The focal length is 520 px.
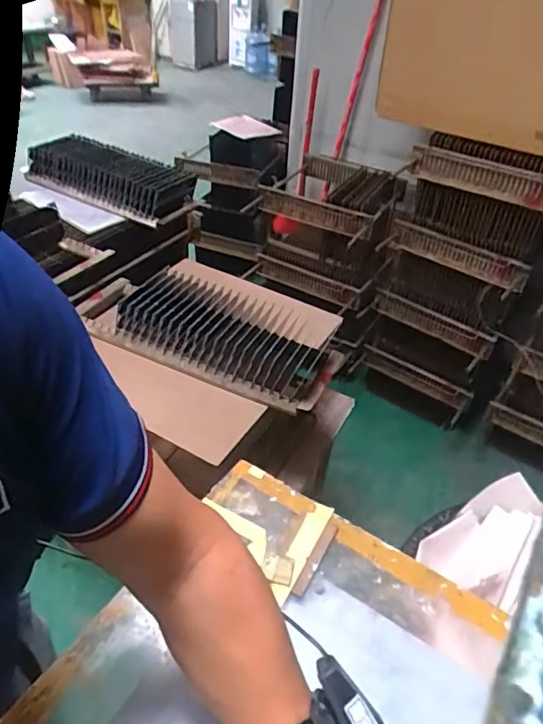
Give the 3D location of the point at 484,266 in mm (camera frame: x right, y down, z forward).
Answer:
(631, -284, 1535)

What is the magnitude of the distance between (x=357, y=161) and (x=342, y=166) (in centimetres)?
5.6

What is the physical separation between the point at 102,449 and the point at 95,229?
1.16 metres

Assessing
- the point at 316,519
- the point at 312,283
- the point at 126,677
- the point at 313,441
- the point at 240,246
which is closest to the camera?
the point at 126,677

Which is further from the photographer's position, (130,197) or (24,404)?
(130,197)

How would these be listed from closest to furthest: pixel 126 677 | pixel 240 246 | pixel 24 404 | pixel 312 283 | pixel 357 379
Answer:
1. pixel 24 404
2. pixel 126 677
3. pixel 312 283
4. pixel 357 379
5. pixel 240 246

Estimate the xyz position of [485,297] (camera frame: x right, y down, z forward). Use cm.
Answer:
(66.8, -20.1, 162.0)

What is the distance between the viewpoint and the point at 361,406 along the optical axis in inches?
79.45

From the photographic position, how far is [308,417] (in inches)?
48.85

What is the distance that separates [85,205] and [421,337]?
3.963 feet

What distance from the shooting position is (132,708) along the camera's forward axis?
477 millimetres

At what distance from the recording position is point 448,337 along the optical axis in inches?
67.50

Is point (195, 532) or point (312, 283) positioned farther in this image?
point (312, 283)

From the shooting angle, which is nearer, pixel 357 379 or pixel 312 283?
pixel 312 283

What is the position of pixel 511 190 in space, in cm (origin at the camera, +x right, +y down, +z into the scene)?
(63.7, -45.6, 137.9)

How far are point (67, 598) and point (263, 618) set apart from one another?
4.120 feet

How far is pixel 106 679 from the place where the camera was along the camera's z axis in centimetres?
48.9

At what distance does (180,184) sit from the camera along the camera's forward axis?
128.5cm

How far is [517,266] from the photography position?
145.4cm

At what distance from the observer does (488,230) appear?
5.039 feet

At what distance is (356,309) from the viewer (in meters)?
1.84

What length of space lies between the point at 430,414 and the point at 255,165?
48.95 inches

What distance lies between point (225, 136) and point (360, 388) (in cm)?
121.6
